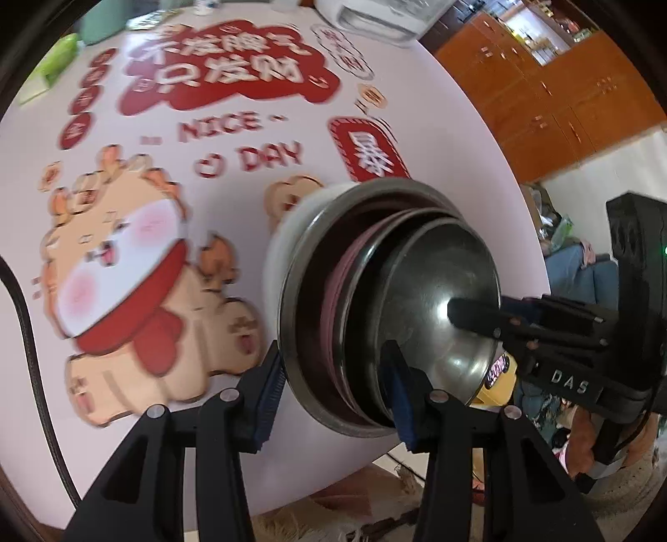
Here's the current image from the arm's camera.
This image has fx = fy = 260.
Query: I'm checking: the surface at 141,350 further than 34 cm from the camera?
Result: no
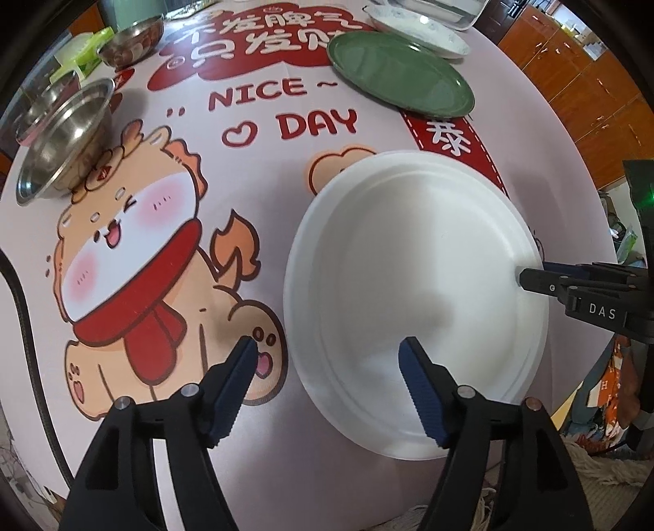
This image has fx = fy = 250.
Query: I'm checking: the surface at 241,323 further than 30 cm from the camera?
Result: no
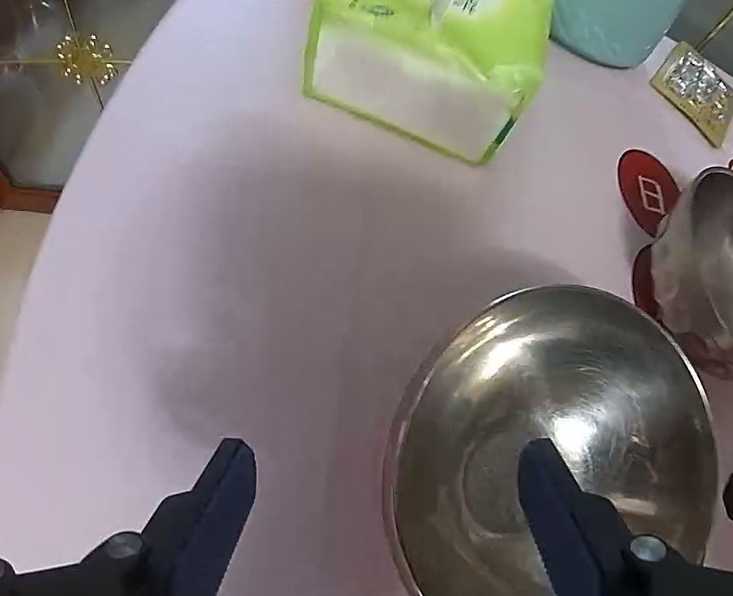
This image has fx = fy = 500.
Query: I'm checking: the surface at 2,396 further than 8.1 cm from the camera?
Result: yes
